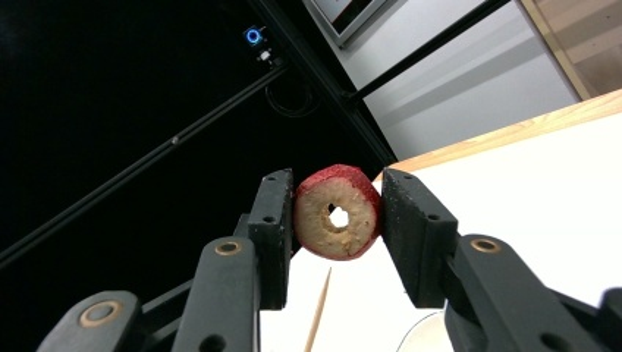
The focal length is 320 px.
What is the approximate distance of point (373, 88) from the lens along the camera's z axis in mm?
1352

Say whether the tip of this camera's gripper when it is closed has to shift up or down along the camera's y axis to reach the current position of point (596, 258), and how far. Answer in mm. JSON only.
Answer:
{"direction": "down", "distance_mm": 44}

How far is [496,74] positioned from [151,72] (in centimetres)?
141.5

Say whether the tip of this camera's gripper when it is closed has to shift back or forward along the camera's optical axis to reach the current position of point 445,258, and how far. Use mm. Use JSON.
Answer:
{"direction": "back", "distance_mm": 42}

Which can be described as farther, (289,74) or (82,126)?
(289,74)

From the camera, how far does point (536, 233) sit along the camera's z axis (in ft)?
0.778

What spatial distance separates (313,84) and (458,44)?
0.655 meters

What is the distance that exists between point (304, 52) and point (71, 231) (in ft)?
3.649

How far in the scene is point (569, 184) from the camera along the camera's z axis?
25.5 centimetres

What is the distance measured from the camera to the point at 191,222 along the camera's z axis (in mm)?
1237

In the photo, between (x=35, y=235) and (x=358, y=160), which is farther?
(x=358, y=160)

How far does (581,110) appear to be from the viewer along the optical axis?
1.134 feet

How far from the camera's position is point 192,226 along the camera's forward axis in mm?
1237

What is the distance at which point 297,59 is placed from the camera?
1.404m

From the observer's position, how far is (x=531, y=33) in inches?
47.59

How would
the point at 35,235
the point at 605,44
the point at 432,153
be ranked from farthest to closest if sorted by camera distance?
the point at 605,44 → the point at 35,235 → the point at 432,153

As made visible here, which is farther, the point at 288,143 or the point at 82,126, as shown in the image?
the point at 288,143

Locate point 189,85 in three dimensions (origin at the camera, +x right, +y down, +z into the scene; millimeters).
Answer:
(-488, -364, 1289)

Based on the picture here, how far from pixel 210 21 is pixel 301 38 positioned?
397 mm

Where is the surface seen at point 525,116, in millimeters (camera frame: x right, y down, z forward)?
(930, -255, 1366)

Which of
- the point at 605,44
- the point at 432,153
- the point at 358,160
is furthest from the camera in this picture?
the point at 358,160

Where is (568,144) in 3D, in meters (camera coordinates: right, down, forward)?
(0.242, -0.029, 0.296)

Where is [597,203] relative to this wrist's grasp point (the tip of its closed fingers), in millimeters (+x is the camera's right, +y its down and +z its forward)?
(194, 13, 111)

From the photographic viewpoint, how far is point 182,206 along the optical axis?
1228 millimetres

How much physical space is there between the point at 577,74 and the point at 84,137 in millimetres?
1809

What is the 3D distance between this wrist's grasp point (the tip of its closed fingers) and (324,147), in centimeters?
144.1

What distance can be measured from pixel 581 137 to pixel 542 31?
119.9 cm
